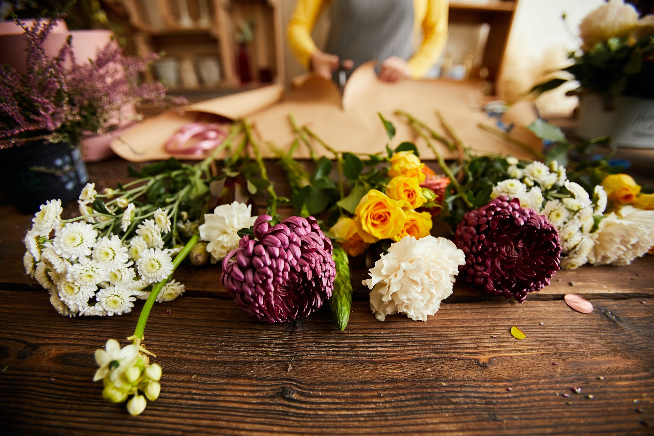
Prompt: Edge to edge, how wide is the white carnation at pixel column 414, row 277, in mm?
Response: Around 67 millimetres, I'd say.

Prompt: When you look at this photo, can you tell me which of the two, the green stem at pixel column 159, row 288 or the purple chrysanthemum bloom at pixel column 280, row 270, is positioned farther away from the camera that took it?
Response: The green stem is the farther one.

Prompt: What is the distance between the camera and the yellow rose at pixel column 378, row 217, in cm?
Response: Roughly 33.6 centimetres.

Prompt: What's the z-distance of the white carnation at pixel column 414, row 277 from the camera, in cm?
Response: About 29.8 centimetres from the camera.

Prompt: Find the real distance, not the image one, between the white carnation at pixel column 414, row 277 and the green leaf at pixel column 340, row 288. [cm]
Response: Roughly 6.2 centimetres.

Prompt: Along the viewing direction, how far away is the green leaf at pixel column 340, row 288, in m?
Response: It's 0.312 metres away.

